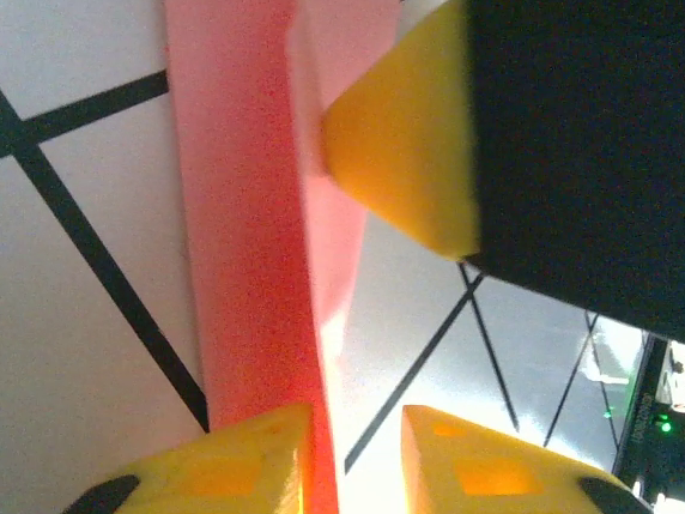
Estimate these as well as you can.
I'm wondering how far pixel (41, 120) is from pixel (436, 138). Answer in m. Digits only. 0.06
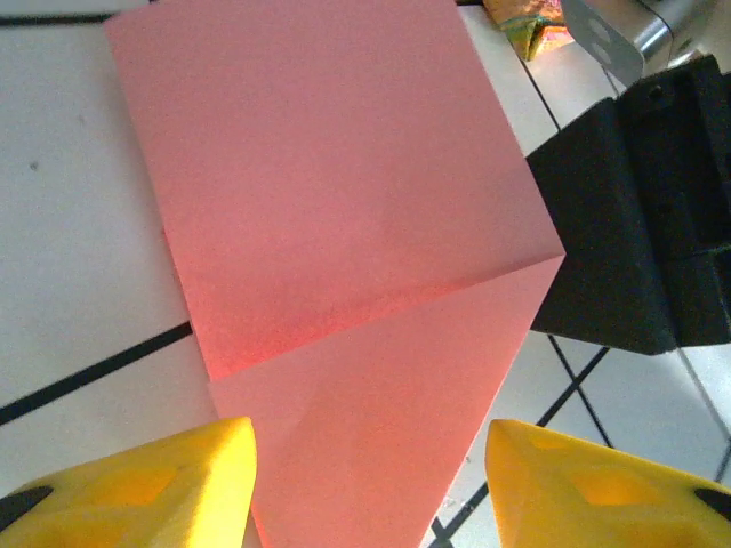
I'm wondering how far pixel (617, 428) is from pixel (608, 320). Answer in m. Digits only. 0.14
